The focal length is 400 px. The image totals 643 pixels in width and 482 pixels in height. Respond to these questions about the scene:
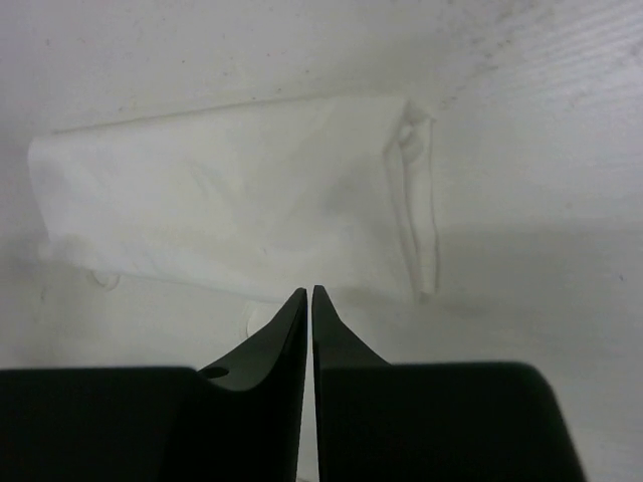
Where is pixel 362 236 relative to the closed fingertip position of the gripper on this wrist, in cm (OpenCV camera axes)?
(2.5, -2.3, 5.2)

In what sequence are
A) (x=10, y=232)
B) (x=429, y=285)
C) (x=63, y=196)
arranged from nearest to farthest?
(x=429, y=285) < (x=63, y=196) < (x=10, y=232)

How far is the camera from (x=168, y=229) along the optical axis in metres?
0.281

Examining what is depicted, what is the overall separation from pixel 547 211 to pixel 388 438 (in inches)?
6.04

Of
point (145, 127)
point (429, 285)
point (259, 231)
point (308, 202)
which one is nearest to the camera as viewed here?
point (429, 285)

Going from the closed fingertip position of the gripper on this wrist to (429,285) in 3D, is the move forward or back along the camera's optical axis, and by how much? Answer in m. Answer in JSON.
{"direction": "forward", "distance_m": 0.038}

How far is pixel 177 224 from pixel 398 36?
0.186 m

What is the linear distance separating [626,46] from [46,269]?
47.5cm

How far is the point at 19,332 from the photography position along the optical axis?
1.523 ft

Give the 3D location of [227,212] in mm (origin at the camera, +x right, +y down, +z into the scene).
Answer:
(-60, -20, 247)

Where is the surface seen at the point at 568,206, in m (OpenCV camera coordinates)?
(0.095, -0.015, 0.151)

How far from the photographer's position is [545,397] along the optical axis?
0.032 m

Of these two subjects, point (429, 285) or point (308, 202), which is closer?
point (429, 285)

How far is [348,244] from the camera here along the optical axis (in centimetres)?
20.6

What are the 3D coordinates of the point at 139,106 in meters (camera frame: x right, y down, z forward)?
(-0.130, -0.097, 0.276)

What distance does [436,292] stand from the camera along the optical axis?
0.185 m

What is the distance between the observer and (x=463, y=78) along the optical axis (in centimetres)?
16.3

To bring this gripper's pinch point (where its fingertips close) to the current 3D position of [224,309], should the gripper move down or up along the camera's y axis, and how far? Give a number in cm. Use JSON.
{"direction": "down", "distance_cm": 2.5}

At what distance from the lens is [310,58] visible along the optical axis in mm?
198

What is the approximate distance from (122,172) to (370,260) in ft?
0.694

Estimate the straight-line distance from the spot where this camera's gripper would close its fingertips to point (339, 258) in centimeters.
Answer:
6.4

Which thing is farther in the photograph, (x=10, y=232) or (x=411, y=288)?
(x=10, y=232)

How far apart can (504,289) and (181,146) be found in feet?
0.694

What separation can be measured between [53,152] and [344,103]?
295mm

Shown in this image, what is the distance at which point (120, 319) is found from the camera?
0.339 m

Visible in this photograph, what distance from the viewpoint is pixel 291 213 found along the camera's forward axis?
8.72 inches

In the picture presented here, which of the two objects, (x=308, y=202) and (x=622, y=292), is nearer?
(x=622, y=292)
